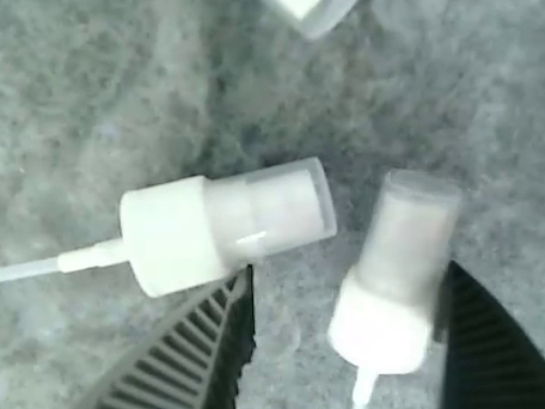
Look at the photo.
Measured from the camera, the point at (x=478, y=208) is 12.9cm away.
The camera sees the point at (x=343, y=232) at a depth of 13.4cm.
Along the camera's viewing axis, the point at (x=114, y=111) is 12.8cm out.
The real-world distance between the point at (x=114, y=111) and the point at (x=478, y=208) is approximately 8.9cm.
In camera coordinates, the point at (x=187, y=231) has a depth of 12.4cm.
The distance between the lens and the point at (x=466, y=101) is 11.7cm.
distance from the point at (x=16, y=14) to the point at (x=466, y=101) is roughly 9.8cm
